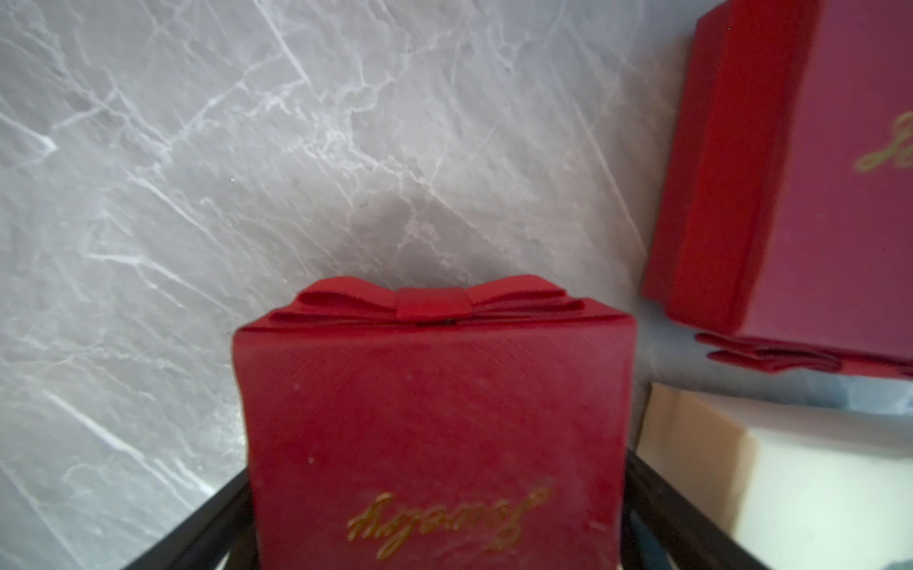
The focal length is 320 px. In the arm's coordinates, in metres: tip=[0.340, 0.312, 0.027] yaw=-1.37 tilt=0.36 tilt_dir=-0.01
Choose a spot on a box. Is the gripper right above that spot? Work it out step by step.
Box: pixel (434, 419)
Going straight down, the gripper lands at: (448, 460)
Offset right in the image: about -0.005 m
Offset up in the image: about 0.026 m
Image right, in the arm's axes = (cos(yaw), sin(yaw)) = (cos(-1.37), sin(-1.37)) = (0.199, -0.980)
Image up, in the arm's axes = (-sin(yaw), cos(yaw)) = (0.980, 0.199)
Move = offset right * image right + offset up * image up = -0.005 * (0.199, -0.980) + 0.026 * (0.980, 0.199) = (0.024, 0.010) m
Target = tip + move = (0.340, 0.312) + (0.024, 0.010) = (0.364, 0.322) m
Length of the move = sqrt(0.024^2 + 0.010^2) = 0.026 m
Lined up (within 0.02 m)? 0.026 >= 0.02, so no
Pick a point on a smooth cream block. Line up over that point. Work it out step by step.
Smooth cream block: pixel (791, 469)
Going straight down, the gripper lands at: (448, 460)
Offset right in the image: about 0.080 m
Offset up in the image: about 0.011 m (as if seen from straight overhead; perspective puts the point's pixel below the landing spot)
Image right, in the arm's axes = (cos(yaw), sin(yaw)) = (cos(-1.37), sin(-1.37)) = (0.199, -0.980)
Image up, in the arm's axes = (-sin(yaw), cos(yaw)) = (0.980, 0.199)
Move = offset right * image right + offset up * image up = 0.080 * (0.199, -0.980) + 0.011 * (0.980, 0.199) = (0.027, -0.076) m
Target = tip + move = (0.340, 0.312) + (0.027, -0.076) = (0.367, 0.236) m
Length of the move = sqrt(0.027^2 + (-0.076)^2) = 0.081 m
Lined up before moving (within 0.02 m)? 0.081 >= 0.02, so no
